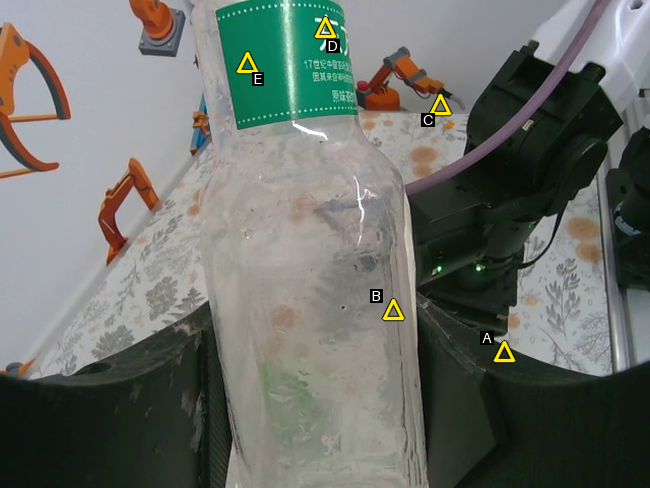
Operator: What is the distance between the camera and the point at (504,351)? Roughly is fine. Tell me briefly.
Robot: Looks like 0.08 m.
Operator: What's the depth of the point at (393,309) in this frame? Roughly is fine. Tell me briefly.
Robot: Its depth is about 0.10 m.
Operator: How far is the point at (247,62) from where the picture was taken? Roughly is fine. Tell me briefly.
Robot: 0.09 m, roughly.
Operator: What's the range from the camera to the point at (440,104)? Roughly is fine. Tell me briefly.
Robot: About 0.81 m.
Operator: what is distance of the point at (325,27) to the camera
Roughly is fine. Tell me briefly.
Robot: The point at (325,27) sits about 0.09 m away.
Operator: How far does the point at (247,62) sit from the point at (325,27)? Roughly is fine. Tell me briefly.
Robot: 0.02 m or so.
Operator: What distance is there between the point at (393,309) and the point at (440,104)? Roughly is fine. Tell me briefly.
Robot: Straight line: 0.80 m.
